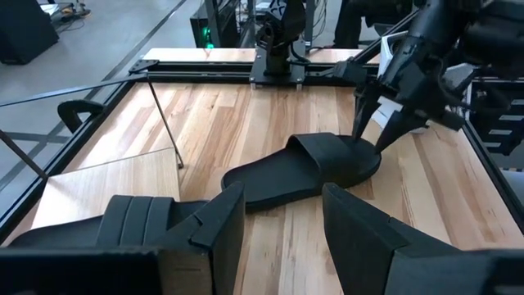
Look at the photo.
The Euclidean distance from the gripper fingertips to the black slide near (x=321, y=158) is 278 millimeters.
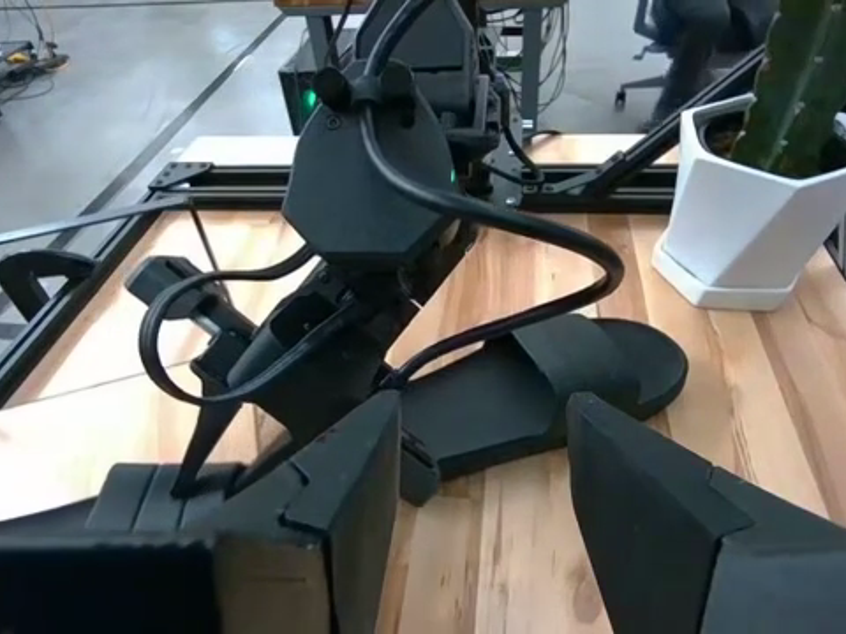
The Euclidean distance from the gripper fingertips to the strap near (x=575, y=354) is 300 millimeters.
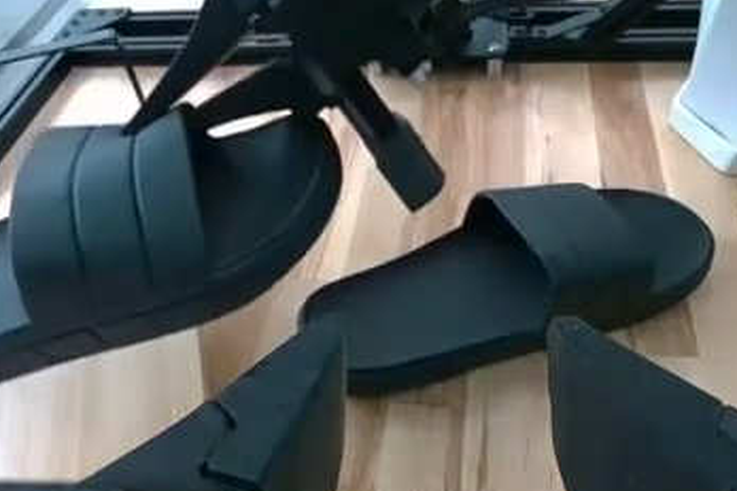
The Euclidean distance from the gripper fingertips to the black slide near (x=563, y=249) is 283 millimeters.
